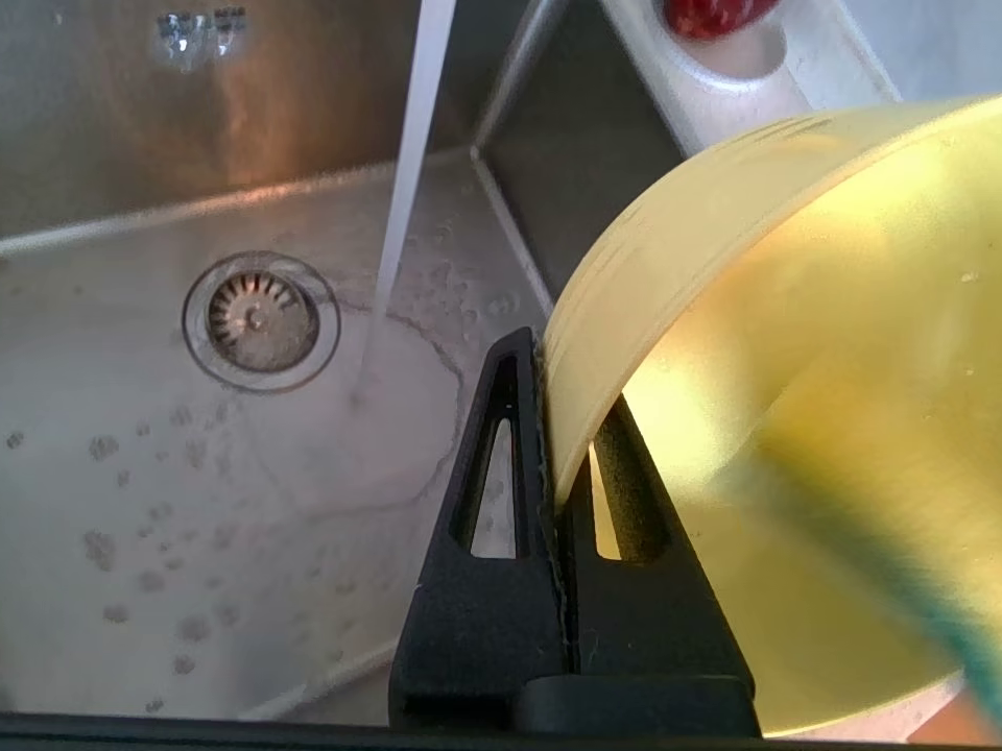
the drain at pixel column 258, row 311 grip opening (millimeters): 119
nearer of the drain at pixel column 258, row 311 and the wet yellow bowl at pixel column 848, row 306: wet yellow bowl
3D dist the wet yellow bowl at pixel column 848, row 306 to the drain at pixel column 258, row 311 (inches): 18.6
